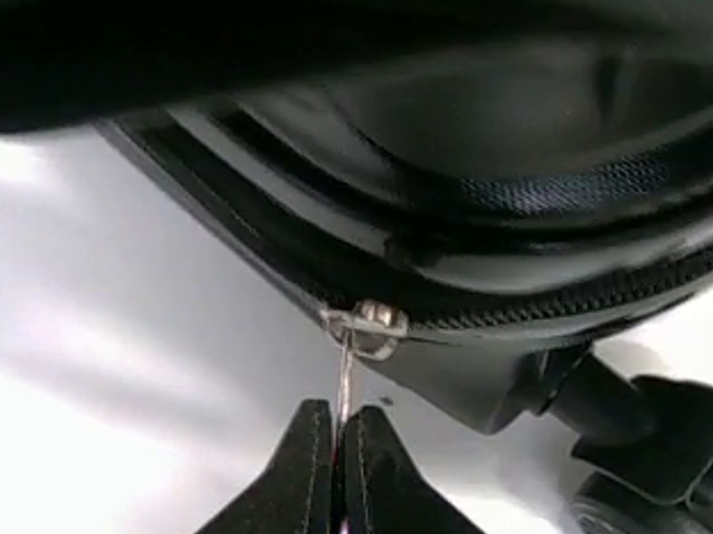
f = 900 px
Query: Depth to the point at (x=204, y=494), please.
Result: 247 mm.
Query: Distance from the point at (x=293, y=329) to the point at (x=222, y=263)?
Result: 31 mm.
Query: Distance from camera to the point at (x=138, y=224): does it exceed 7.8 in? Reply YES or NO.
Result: YES.
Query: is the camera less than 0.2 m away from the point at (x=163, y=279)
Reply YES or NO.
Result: NO.
